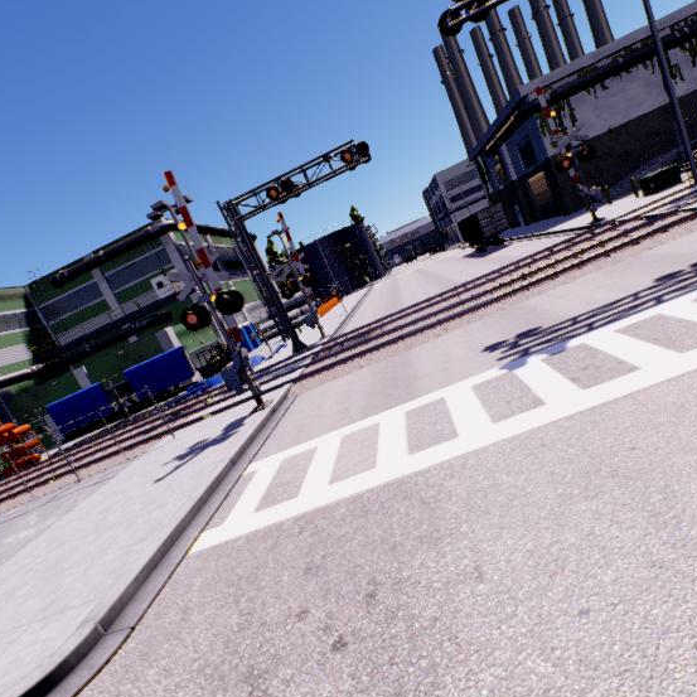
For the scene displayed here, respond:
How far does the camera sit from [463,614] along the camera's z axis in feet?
10.9

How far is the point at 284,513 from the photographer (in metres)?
6.38

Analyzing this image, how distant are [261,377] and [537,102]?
29376mm

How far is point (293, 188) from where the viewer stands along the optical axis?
799 inches

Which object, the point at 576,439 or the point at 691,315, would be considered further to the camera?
the point at 691,315

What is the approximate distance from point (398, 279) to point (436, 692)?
54341 mm

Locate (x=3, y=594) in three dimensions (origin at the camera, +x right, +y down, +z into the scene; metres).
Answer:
(-6.21, 4.43, 7.69)

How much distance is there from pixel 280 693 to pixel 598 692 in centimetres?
245

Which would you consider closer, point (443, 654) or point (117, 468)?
point (443, 654)

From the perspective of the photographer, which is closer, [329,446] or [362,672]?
[362,672]

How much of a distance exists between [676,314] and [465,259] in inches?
1316

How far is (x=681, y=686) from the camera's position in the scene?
226cm

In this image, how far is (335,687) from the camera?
3.26 metres

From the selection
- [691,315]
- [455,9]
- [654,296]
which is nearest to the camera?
[691,315]

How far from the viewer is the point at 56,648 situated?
5166 mm

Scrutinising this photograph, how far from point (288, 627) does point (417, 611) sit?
1.40 meters

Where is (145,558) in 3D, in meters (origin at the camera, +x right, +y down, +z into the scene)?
(-3.07, 3.20, 6.36)

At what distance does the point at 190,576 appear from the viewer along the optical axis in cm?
586

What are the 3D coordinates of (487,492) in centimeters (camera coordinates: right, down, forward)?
(162, 167, 464)

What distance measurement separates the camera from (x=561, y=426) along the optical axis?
5.20m

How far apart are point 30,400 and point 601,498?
142 ft

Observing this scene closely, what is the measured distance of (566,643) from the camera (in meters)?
2.76

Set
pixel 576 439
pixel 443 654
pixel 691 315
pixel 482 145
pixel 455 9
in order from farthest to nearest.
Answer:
pixel 482 145
pixel 455 9
pixel 691 315
pixel 576 439
pixel 443 654
